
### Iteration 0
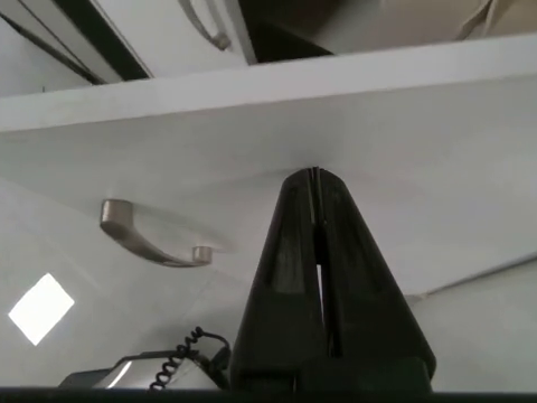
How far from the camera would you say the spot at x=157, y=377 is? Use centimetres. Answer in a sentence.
From the viewpoint of this photo, the spot at x=157, y=377 is 76.1 centimeters away.
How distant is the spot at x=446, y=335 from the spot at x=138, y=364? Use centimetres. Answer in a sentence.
The spot at x=138, y=364 and the spot at x=446, y=335 are 73.6 centimeters apart.
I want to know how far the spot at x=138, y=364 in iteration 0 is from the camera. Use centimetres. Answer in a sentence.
The distance from the camera to the spot at x=138, y=364 in iteration 0 is 78.5 centimeters.
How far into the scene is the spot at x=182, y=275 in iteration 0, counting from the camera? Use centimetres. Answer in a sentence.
The spot at x=182, y=275 in iteration 0 lies at roughly 104.9 centimeters from the camera.

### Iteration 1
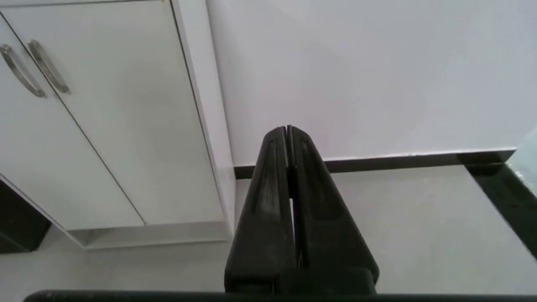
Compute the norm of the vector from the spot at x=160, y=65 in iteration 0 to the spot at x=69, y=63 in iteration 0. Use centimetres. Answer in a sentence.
A straight line from the spot at x=160, y=65 in iteration 0 to the spot at x=69, y=63 in iteration 0 would be 85.0 centimeters long.
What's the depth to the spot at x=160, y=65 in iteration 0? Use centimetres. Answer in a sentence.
The distance between the lens and the spot at x=160, y=65 in iteration 0 is 61.4 centimeters.
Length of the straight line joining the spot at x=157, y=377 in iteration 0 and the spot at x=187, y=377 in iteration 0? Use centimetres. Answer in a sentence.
As the crow flies, the spot at x=157, y=377 in iteration 0 to the spot at x=187, y=377 in iteration 0 is 6.2 centimeters.
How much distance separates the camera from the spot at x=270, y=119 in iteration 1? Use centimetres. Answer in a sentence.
The depth of the spot at x=270, y=119 in iteration 1 is 109.3 centimeters.
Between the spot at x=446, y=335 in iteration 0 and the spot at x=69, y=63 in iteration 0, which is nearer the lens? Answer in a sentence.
Of the spot at x=69, y=63 in iteration 0 and the spot at x=446, y=335 in iteration 0, the camera is closer to the spot at x=446, y=335 in iteration 0.
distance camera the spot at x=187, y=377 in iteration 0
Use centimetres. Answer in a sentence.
The spot at x=187, y=377 in iteration 0 appears at a camera distance of 75.7 centimeters.
